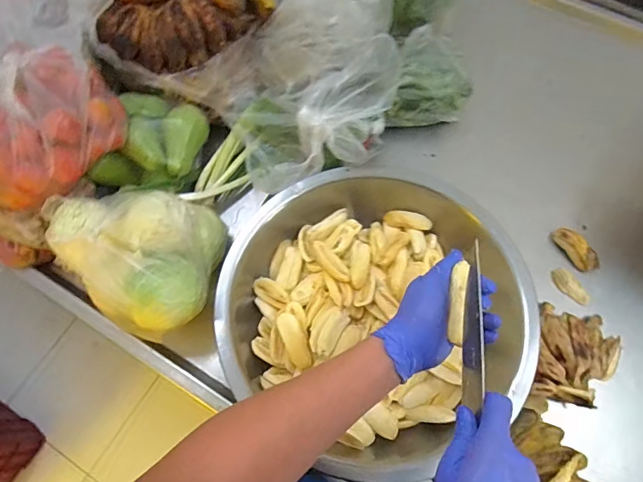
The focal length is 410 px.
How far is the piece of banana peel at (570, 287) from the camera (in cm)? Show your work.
Endpoints: (555, 269), (585, 306)
Physical size: about 8.6 cm
Size in the image = sqrt((585 - 555)^2 + (306 - 269)^2) = 48 px
Distance = focal length * physical size / size in the image = 410 * 8.6 / 48 = 73.5 cm
